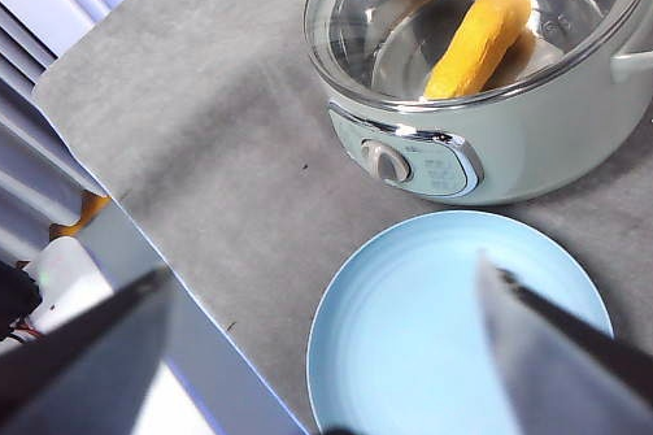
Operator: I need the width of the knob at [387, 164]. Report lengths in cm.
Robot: 3.6 centimeters
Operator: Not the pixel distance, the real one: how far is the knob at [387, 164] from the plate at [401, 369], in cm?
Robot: 14.2 centimeters
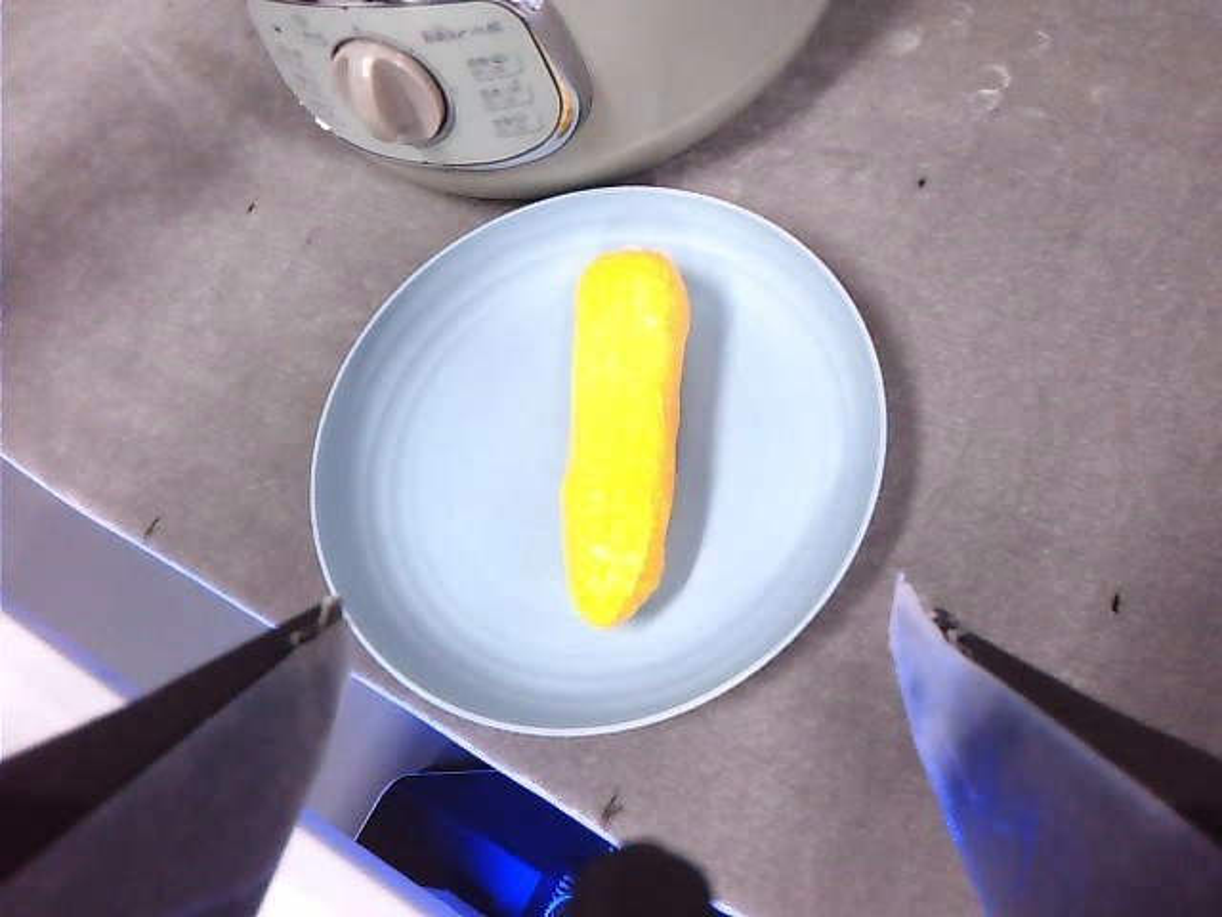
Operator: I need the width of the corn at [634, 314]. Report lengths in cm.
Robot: 3.4 centimeters
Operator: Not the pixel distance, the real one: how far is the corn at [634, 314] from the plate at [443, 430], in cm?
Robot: 9.2 centimeters
